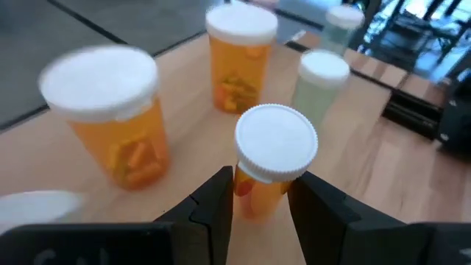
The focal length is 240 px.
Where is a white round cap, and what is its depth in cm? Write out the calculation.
Pixel: (275, 132)
Edge pixels: (236, 147), (317, 138)
Size in pixels = √((317 - 236)² + (147 - 138)²) = 81 px
Real size ≈ 2.7 cm
Distance = focal length · real size / size in pixels = 240 · 2.7 / 81 = 8.0 cm
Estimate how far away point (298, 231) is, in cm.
9.1
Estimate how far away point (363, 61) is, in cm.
52.9
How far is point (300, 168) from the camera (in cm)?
7.2
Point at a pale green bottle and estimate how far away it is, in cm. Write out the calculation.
Pixel: (324, 68)
Edge pixels: (298, 73), (335, 96)
Size in pixels = √((335 - 298)² + (96 - 73)²) = 44 px
Real size ≈ 2.4 cm
Distance = focal length · real size / size in pixels = 240 · 2.4 / 44 = 13.1 cm
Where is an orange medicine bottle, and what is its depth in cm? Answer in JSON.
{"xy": [98, 83], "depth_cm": 9.5}
